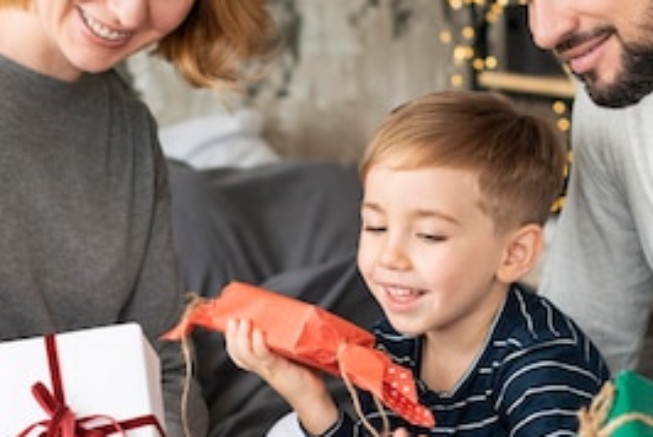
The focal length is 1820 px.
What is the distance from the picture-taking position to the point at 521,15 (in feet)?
12.9

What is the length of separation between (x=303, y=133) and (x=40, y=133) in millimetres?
1778

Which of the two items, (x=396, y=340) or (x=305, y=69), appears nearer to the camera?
(x=396, y=340)

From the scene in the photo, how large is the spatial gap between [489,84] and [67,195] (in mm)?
2017

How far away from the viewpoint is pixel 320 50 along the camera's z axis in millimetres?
3763

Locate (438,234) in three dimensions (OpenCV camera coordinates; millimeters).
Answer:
(118, 17, 1931)

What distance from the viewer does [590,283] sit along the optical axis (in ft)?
6.96

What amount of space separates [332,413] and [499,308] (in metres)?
0.22

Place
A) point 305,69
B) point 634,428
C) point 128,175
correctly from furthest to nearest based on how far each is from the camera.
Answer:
point 305,69, point 128,175, point 634,428

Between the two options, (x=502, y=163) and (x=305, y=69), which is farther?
(x=305, y=69)

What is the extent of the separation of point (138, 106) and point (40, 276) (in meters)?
0.28

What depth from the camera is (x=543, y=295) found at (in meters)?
2.19

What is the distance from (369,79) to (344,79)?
0.06 meters

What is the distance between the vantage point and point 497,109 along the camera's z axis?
6.64 feet

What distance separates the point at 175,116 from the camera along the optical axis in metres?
3.59

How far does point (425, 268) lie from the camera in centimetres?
192

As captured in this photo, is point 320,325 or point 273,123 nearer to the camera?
point 320,325

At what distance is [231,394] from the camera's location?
8.48ft

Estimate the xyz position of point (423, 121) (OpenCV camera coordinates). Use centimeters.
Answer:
(10, -10, 196)

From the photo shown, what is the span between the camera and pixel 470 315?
1.98m

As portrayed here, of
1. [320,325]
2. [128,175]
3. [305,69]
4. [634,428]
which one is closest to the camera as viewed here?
[634,428]

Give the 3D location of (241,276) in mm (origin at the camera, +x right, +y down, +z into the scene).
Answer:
(-135, 92, 2890)

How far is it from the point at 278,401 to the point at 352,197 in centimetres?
62
